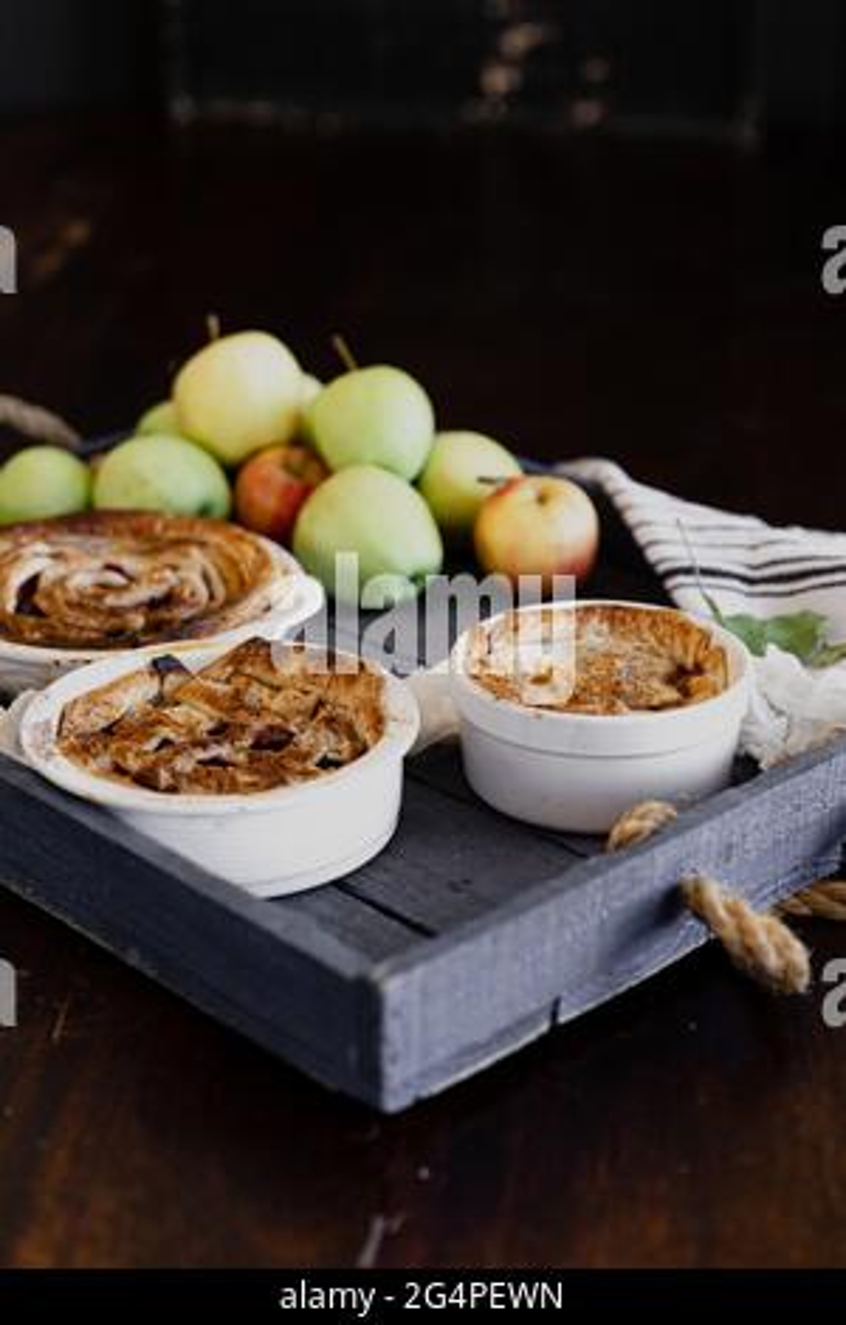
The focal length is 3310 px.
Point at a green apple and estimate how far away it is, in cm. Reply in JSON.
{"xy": [368, 534], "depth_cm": 167.0}
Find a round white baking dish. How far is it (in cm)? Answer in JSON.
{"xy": [246, 821], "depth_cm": 136.1}
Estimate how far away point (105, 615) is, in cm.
159.3
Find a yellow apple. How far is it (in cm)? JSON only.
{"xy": [241, 396], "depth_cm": 177.0}
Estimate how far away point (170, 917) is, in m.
1.340
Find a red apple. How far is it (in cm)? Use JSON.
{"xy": [537, 528], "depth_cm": 167.9}
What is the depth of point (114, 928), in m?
1.378
